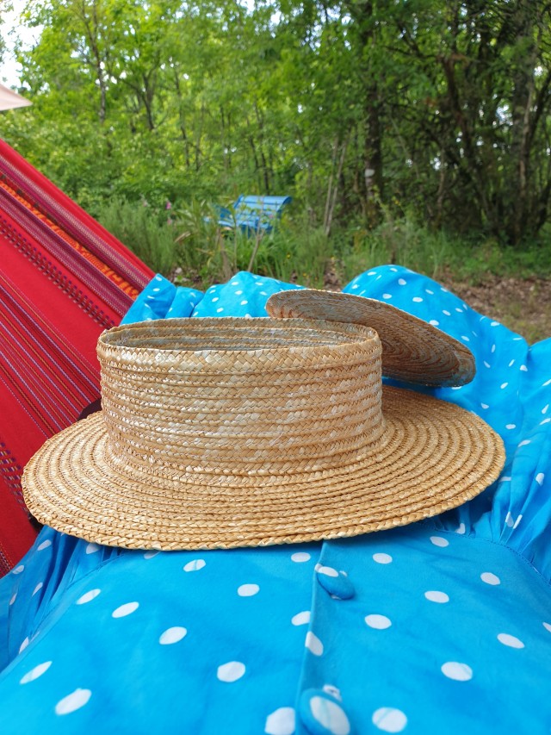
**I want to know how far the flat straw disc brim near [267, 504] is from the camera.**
57.3 cm

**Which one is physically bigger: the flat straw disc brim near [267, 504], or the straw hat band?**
the flat straw disc brim

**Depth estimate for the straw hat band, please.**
59.0 cm

